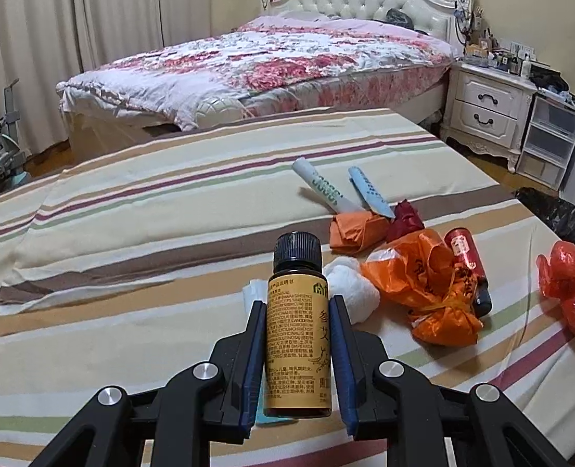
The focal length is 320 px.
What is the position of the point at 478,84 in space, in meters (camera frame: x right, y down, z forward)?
(1.088, -0.853, 1.439)

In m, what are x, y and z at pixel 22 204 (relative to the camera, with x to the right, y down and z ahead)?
(-0.378, -0.040, 0.337)

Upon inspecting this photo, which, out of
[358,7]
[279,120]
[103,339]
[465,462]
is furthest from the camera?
[358,7]

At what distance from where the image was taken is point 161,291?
22.1 cm

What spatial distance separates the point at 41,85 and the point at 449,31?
10.169ft

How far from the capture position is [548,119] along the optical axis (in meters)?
1.286

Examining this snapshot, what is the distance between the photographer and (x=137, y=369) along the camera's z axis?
173 mm

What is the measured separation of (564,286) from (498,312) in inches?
2.31

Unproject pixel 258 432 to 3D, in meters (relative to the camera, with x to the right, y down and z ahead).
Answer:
(-0.016, 0.105, 0.145)

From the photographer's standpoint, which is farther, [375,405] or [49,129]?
[49,129]

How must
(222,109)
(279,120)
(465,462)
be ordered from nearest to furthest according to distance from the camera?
(465,462)
(279,120)
(222,109)

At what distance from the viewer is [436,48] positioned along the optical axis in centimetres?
134.1

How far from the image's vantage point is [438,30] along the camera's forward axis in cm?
167.8

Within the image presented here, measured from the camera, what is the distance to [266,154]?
1.235 feet

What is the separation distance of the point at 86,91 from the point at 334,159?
4.255ft

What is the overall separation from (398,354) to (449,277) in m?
0.056

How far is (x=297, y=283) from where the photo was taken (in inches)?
4.41

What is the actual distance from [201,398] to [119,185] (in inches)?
13.54

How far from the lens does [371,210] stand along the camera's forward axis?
0.280 metres

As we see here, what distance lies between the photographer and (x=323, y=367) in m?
0.099

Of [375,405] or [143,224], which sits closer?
[375,405]

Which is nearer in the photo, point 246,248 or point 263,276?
point 263,276

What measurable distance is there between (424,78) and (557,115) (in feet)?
2.873
